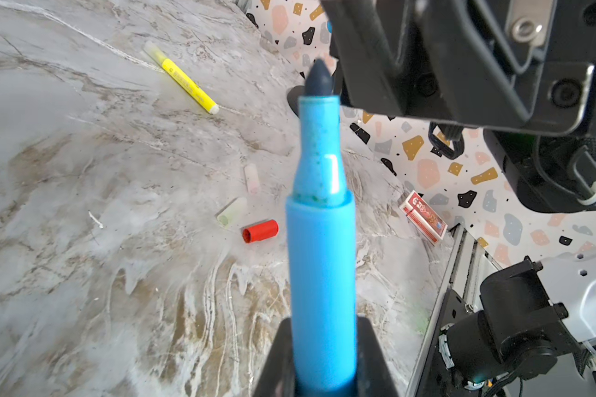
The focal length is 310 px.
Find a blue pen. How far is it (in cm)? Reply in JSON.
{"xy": [322, 368], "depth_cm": 6.3}
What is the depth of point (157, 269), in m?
0.266
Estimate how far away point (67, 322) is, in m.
0.211
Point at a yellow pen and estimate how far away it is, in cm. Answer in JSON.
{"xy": [152, 50], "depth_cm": 45.1}
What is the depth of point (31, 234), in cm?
23.1
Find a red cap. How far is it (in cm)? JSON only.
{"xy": [260, 231], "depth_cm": 33.8}
